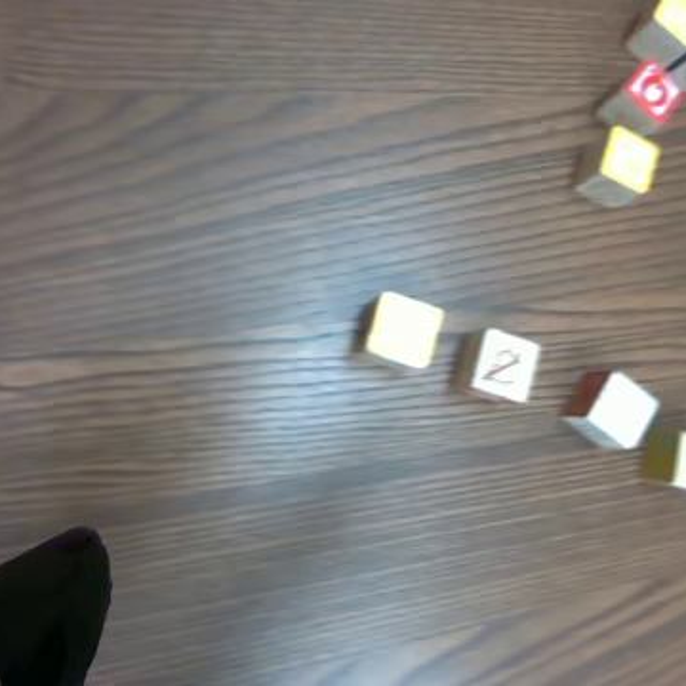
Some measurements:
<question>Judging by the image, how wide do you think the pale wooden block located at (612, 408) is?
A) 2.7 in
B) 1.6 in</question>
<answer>B)</answer>
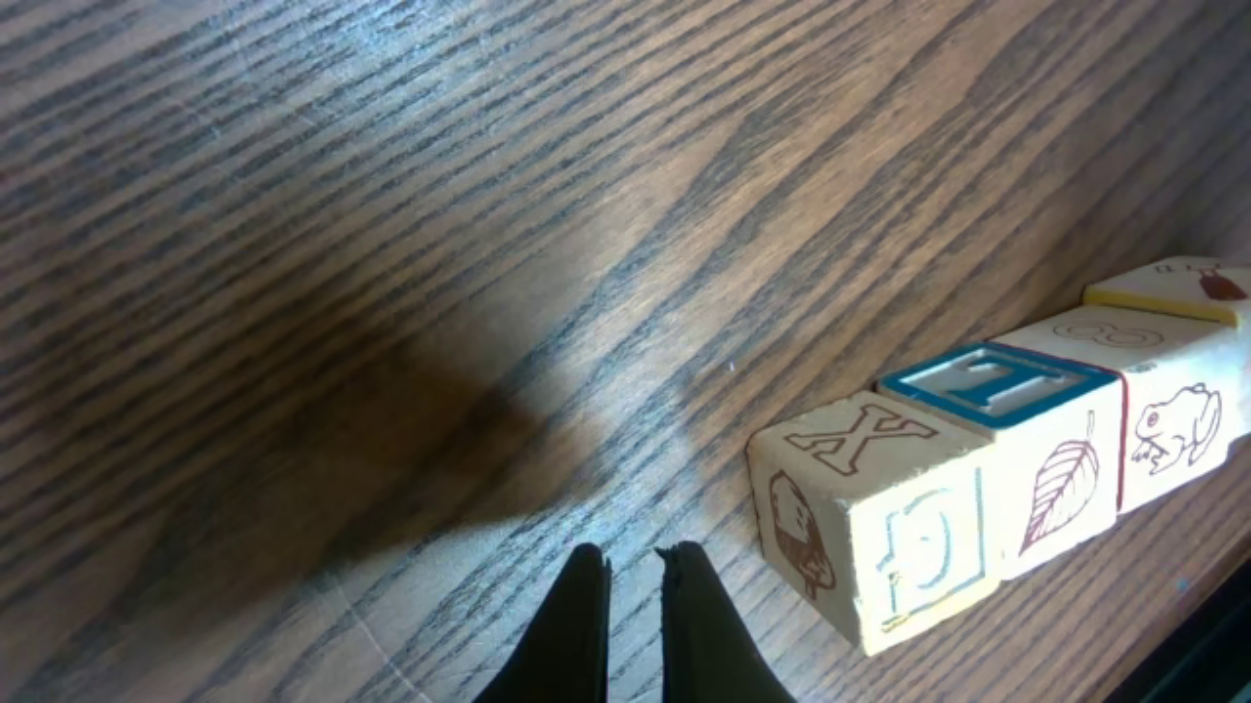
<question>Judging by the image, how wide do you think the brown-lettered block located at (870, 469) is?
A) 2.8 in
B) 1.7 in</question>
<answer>B)</answer>
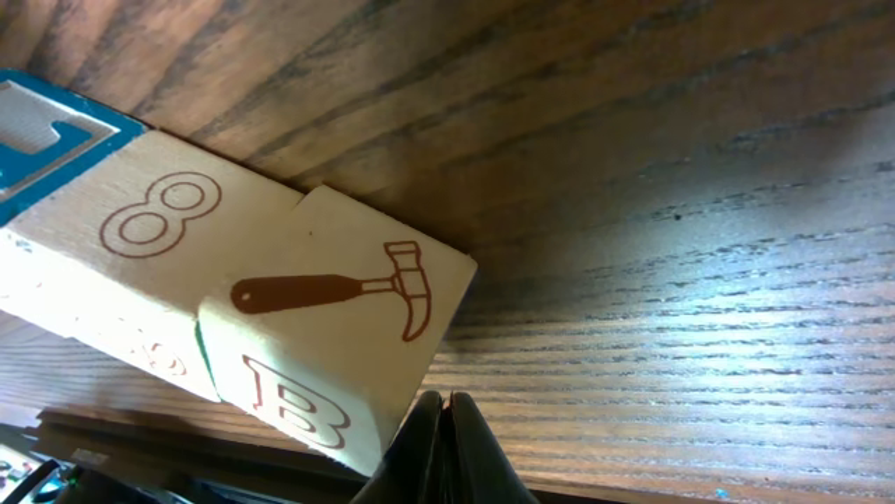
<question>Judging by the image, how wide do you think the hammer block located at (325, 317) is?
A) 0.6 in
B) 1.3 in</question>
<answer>B)</answer>
